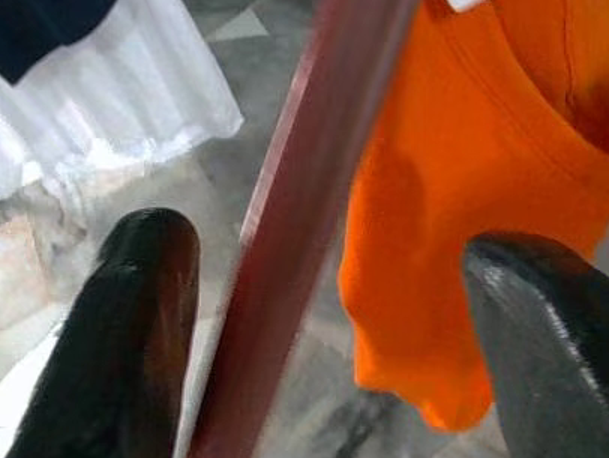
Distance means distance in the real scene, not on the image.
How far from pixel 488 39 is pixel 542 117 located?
0.039m

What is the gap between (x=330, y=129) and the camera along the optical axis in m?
0.087

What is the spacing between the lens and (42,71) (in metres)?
0.823

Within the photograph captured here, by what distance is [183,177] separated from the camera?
39.85 inches

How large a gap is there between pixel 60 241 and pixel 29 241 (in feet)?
0.196

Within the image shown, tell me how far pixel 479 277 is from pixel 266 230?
34 mm

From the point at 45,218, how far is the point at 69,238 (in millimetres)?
71

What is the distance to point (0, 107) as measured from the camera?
84.4 centimetres

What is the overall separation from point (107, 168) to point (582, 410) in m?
1.049

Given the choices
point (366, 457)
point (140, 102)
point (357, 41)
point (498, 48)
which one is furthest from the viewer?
point (140, 102)

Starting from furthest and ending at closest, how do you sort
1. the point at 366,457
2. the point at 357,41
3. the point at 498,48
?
the point at 366,457 → the point at 498,48 → the point at 357,41

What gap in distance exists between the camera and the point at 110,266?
7.9cm

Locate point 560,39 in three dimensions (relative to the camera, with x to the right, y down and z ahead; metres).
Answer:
(0.087, -0.064, 0.204)

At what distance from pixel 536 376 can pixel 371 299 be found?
0.760 feet

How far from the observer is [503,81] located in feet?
0.728

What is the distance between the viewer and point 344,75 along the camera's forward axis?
8.7 cm

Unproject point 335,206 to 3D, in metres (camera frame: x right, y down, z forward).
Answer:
(0.004, -0.003, 0.089)

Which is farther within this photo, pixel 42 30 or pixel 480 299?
pixel 42 30

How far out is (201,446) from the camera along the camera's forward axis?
9.6cm

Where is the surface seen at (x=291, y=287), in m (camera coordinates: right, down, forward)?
(-0.002, 0.009, 0.091)

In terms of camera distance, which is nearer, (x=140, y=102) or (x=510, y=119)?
(x=510, y=119)

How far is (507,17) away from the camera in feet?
0.650

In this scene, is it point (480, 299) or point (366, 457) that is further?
point (366, 457)
